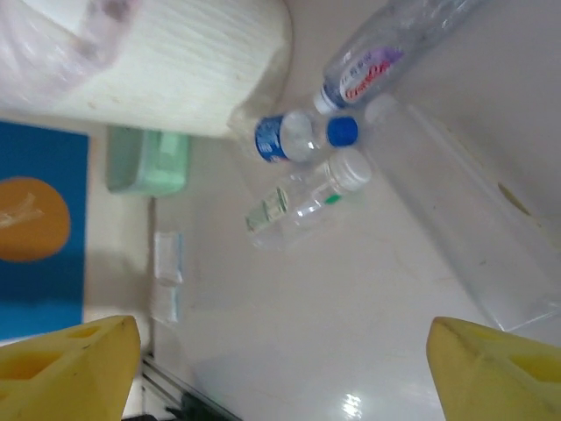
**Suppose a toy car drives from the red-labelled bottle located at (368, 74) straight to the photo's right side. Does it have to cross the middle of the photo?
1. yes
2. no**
2.

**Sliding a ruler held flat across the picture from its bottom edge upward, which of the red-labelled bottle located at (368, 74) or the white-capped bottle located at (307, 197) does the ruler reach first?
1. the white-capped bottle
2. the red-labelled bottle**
1.

